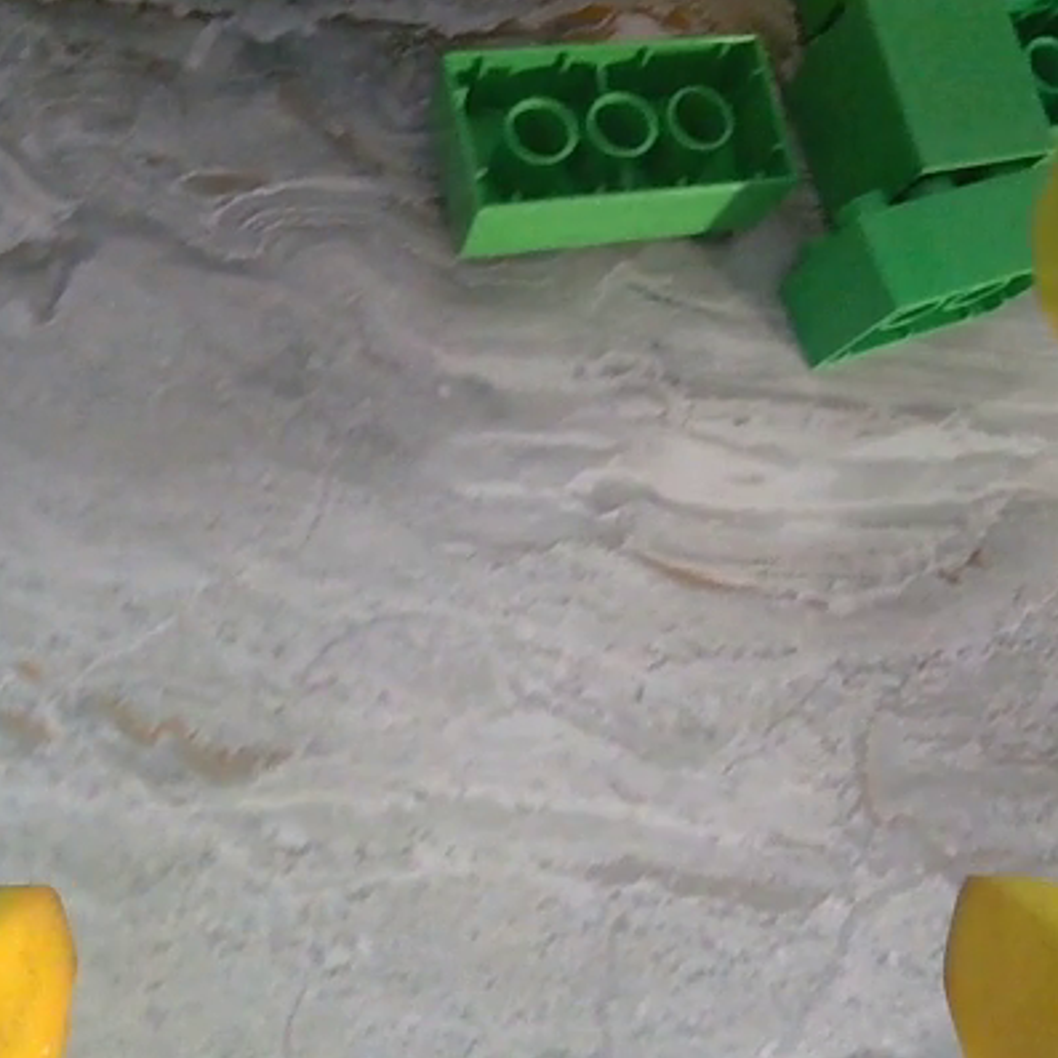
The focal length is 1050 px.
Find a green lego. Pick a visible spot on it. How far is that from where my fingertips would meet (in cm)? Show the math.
Where the fingertips would meet: pixel (504, 941), depth: about 9.3 cm
Green lego: pixel (651, 139), depth: about 19.3 cm
Forward = object depth - fingertip depth = 19.3 - 9.3 = 10.0 cm
Right of the fingertips: about 2.9 cm
Down from the fingertips: about -11.1 cm
Total distance = sqrt(forward^2 + right^2 + down^2) = sqrt(10.0^2 + 2.9^2 + (-11.1)^2) = 15.2 cm
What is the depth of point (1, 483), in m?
0.180
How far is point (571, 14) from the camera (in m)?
0.221
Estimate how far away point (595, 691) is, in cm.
19.5
